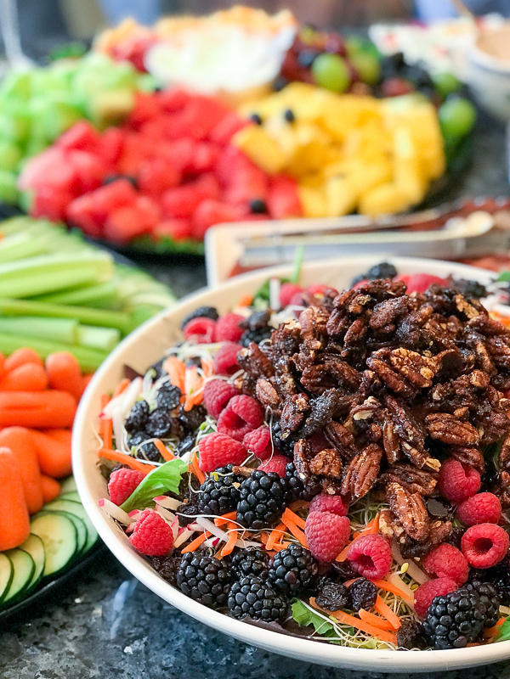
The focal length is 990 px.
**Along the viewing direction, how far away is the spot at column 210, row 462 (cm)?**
The camera is 47.8 centimeters from the spot at column 210, row 462.

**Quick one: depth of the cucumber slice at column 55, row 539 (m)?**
About 0.528 meters from the camera.

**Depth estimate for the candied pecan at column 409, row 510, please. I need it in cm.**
Around 44.2 centimeters.

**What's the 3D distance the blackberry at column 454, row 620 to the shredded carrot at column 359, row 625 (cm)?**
Somewhere around 4.2 centimeters.

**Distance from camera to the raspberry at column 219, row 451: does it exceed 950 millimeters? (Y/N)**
N

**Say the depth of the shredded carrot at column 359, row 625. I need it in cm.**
Maybe 43.5 centimeters.

